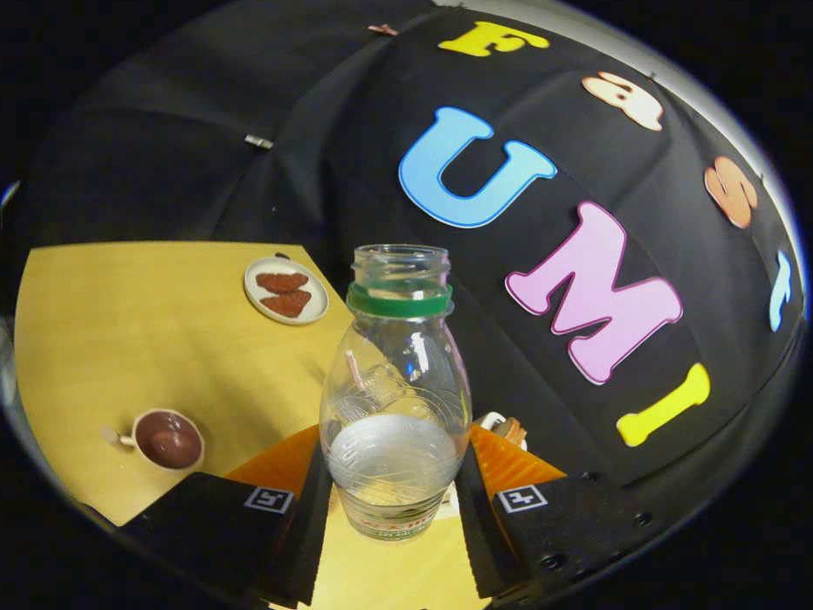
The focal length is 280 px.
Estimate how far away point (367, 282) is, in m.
0.089
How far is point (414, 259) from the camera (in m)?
0.087
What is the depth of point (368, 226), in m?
0.663
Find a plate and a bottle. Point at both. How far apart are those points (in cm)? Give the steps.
Plate: pixel (310, 280), depth ≈ 68.4 cm
Bottle: pixel (395, 394), depth ≈ 8.8 cm
Difference across the image ≈ 24.6 cm
Depth difference = 68.4 - 8.8 = 59.6 cm
Distance = √(difference across the image² + depth difference²) = √(24.6² + 59.6²) = 64.5 cm
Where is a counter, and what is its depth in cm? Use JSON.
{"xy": [165, 333], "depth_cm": 34.8}
